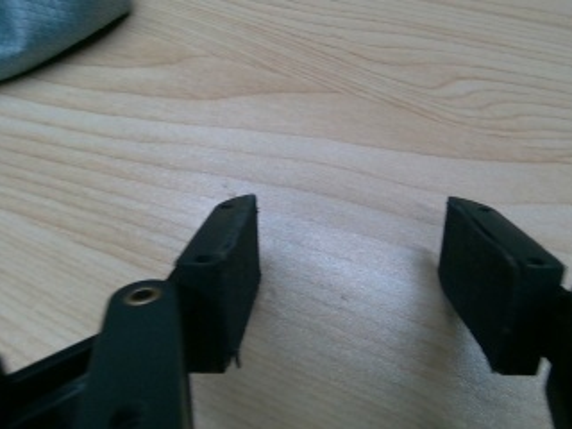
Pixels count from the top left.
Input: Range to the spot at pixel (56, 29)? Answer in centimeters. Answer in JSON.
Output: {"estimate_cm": 15.0}
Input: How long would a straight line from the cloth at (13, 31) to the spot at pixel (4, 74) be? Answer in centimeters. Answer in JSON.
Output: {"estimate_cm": 1.6}
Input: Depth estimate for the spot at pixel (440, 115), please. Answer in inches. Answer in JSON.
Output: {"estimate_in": 5.2}
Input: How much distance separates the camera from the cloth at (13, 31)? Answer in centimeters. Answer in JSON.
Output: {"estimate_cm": 14.9}
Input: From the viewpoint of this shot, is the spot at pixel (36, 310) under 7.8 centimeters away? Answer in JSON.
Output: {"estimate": false}
